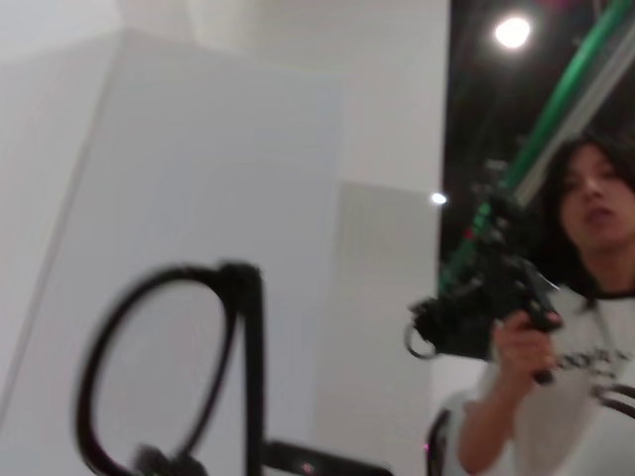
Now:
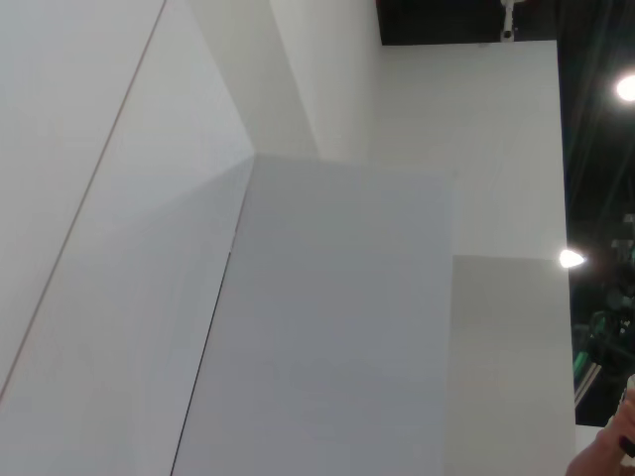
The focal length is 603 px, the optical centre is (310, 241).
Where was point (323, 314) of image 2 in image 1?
[198, 225]
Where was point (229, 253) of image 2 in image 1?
[88, 147]
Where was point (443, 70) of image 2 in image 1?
out of view
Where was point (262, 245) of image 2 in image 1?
[129, 141]
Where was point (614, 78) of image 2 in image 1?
[495, 20]
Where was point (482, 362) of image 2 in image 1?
[352, 288]
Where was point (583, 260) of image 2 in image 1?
[449, 200]
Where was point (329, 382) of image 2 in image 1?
[200, 298]
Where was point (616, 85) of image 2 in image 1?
[496, 28]
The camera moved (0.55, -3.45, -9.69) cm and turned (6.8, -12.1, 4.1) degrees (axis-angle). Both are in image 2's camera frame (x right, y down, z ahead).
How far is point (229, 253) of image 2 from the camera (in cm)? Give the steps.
In image 1: (88, 147)
Lens distortion: small
Corrected for the turn = (88, 147) rotated by (-6.8, 12.1, -4.1) degrees = (222, 233)
Parallax in y = 233 - 253 = -20 px
Pixels from centre = 233 - 241 = -8 px
Depth = (focal length × move down - pixels from centre × move ahead) / parallax = (603 × (-3.45) - (-8) × (-9.69)) / (-20) = (-2080.35 - 77.52) / (-20) = -2157.87 / (-20) = 107.9 cm
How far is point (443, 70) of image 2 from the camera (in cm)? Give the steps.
In image 1: out of view, so can't triangulate
Depth by eye ≈ 259.9 cm
